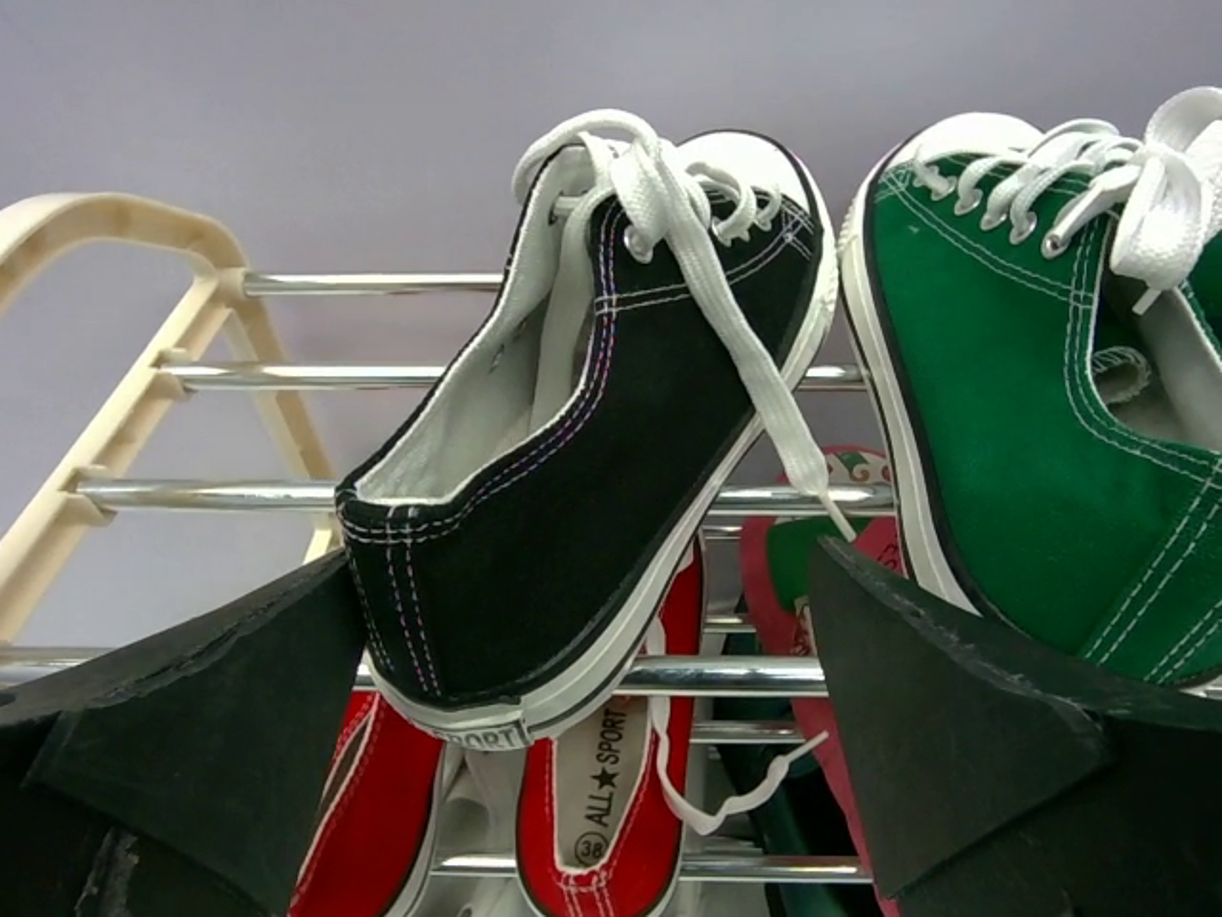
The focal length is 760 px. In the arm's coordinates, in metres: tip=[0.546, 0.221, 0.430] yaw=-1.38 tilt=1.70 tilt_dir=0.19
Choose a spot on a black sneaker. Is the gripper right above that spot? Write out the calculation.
Black sneaker: pixel (573, 480)
Going straight down, the gripper lands at: (588, 561)
Offset right in the picture ≈ -0.002 m
Offset up in the picture ≈ 0.007 m
Picture right, in the arm's axes = (cos(yaw), sin(yaw)) = (cos(-1.38), sin(-1.38)) = (0.190, -0.982)
Picture up, in the arm's axes = (-sin(yaw), cos(yaw)) = (0.982, 0.190)
Move = offset right * picture right + offset up * picture up = -0.002 * (0.190, -0.982) + 0.007 * (0.982, 0.190) = (0.006, 0.003) m
New position = tip + move = (0.546, 0.221) + (0.006, 0.003) = (0.552, 0.224) m
Distance to move = sqrt(0.006^2 + 0.003^2) = 0.007 m
Lined up (within 0.02 m)? 0.007 < 0.02, so yes
